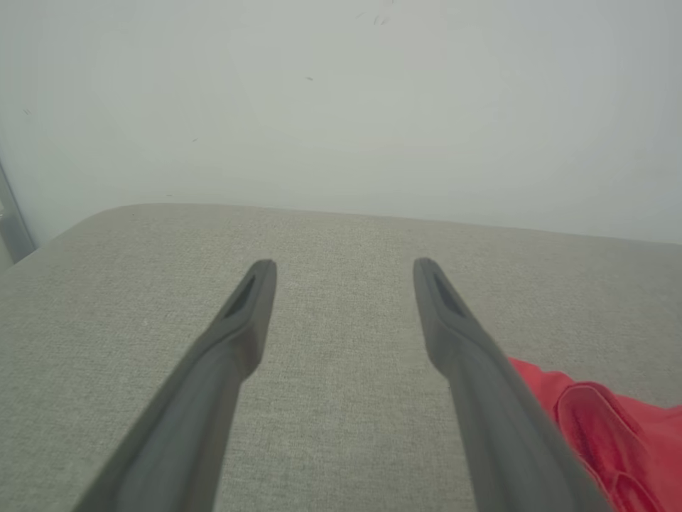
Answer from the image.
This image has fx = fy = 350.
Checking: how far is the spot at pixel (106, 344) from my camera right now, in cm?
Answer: 27.8 centimeters.
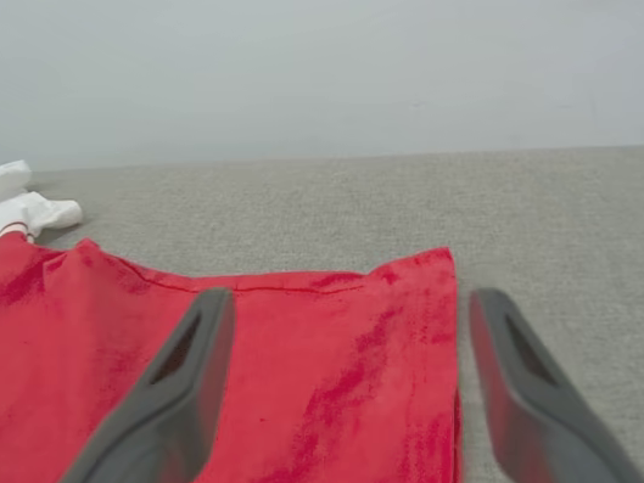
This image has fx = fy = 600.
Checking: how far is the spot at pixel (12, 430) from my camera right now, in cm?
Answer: 24.4 centimeters.
